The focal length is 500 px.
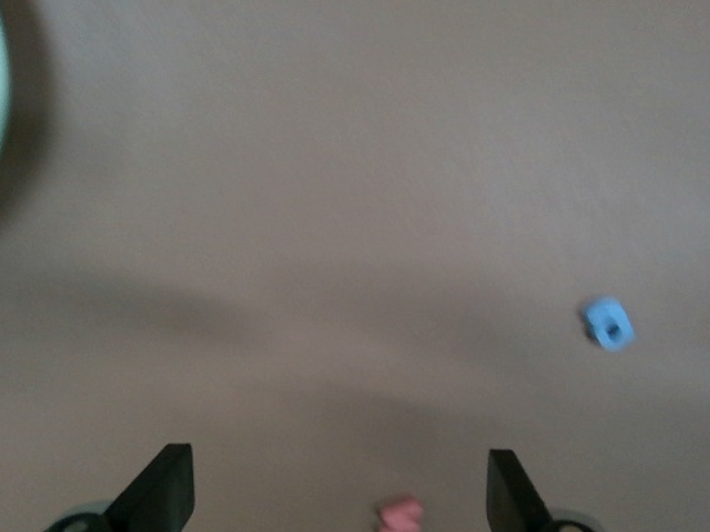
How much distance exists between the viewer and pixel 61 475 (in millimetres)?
292

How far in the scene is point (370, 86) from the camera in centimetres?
27.2

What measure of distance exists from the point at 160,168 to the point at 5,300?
0.357ft

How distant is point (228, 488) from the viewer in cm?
30.8

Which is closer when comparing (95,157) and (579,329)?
(95,157)

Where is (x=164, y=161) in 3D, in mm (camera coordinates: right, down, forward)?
(-100, -54, 266)

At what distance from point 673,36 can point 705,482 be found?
0.314m

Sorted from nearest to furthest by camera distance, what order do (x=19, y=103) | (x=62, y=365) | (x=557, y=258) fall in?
(x=19, y=103)
(x=62, y=365)
(x=557, y=258)

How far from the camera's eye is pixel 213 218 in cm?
27.5

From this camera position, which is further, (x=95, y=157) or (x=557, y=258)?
(x=557, y=258)

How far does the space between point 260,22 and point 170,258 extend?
0.433 ft

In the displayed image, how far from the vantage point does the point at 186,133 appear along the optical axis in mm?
265

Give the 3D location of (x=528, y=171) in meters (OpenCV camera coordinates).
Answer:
(0.103, -0.055, 0.293)

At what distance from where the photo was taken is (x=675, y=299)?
322 mm

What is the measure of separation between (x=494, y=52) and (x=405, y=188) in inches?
3.52

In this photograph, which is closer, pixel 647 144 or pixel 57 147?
pixel 57 147

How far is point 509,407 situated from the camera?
32.2 cm

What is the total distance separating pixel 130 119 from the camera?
26.0 centimetres

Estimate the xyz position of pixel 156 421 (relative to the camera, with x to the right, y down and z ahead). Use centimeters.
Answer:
(-11.6, 9.2, 29.3)

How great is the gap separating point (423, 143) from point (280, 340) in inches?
5.50

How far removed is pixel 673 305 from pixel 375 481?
0.752 ft

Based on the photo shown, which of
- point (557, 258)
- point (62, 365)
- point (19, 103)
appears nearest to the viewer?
point (19, 103)

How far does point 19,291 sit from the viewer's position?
26.9 centimetres
